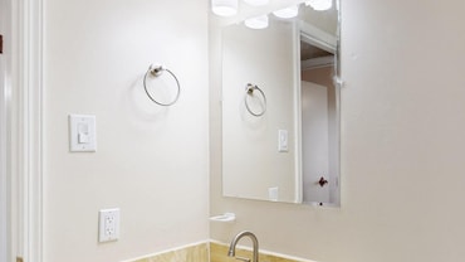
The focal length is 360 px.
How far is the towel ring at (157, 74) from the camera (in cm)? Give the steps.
Edge pixels: (161, 64), (161, 107)
Real size: about 17.0 cm
Size in the image = 107 - 64 = 43 px
Depth = focal length * real size / size in the image = 360 * 17.0 / 43 = 142.3 cm
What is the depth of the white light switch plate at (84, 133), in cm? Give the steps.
Edge pixels: (82, 114), (82, 152)
Real size: about 12.9 cm
Size in the image = 152 - 114 = 38 px
Depth = focal length * real size / size in the image = 360 * 12.9 / 38 = 122.2 cm
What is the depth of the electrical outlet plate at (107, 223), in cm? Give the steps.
Edge pixels: (109, 208), (109, 242)
Real size: about 12.2 cm
Size in the image = 242 - 208 = 34 px
Depth = focal length * real size / size in the image = 360 * 12.2 / 34 = 129.2 cm
